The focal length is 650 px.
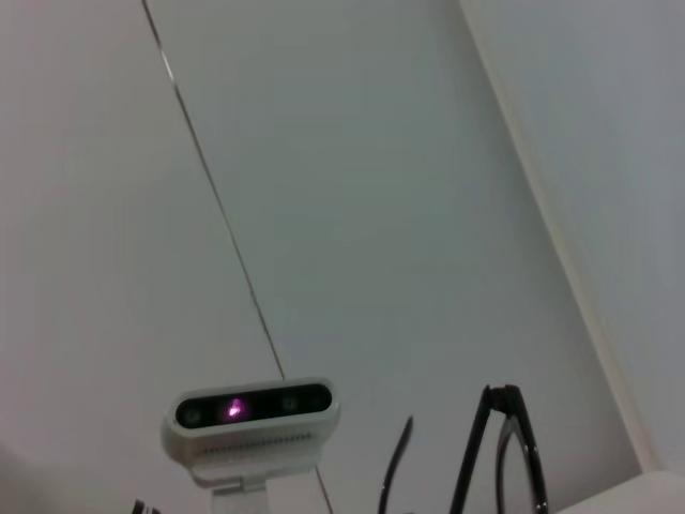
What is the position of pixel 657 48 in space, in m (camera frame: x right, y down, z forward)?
(0.283, -0.193, 0.601)

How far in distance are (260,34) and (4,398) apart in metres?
0.486

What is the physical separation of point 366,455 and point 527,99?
45.7 cm

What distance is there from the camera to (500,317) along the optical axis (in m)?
0.807

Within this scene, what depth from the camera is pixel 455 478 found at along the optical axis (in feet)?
2.542

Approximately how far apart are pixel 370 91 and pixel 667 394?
1.631ft

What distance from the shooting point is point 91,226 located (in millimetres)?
712

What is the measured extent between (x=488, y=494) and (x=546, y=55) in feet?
1.686

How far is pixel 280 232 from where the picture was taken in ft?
2.481

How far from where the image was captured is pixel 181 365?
71.8cm

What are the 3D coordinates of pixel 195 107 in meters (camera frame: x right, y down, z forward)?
(-0.176, -0.173, 0.744)

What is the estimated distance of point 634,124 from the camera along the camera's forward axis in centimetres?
65.5

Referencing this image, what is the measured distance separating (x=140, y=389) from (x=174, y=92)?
1.092 ft

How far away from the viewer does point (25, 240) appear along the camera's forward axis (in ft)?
2.287

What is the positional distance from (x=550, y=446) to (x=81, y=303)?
1.894ft

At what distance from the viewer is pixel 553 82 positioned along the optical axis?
2.376 ft

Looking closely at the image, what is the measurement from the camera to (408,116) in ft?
2.609

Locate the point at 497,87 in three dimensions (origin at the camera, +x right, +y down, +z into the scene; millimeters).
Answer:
(180, -209, 795)
